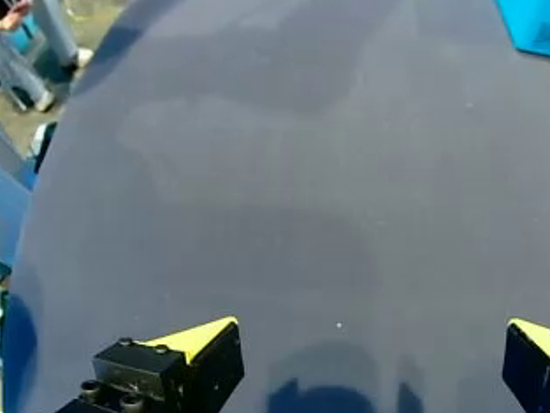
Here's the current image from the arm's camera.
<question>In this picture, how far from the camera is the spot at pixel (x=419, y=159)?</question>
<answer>13.9 inches</answer>
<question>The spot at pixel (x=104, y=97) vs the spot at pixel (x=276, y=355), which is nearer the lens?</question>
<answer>the spot at pixel (x=276, y=355)</answer>
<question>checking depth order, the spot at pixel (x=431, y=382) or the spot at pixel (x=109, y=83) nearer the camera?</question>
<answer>the spot at pixel (x=431, y=382)</answer>
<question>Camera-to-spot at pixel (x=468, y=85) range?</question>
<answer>15.2 inches</answer>
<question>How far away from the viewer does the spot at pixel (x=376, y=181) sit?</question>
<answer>13.8 inches</answer>
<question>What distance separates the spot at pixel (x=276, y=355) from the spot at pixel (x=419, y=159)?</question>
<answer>9.3 inches</answer>
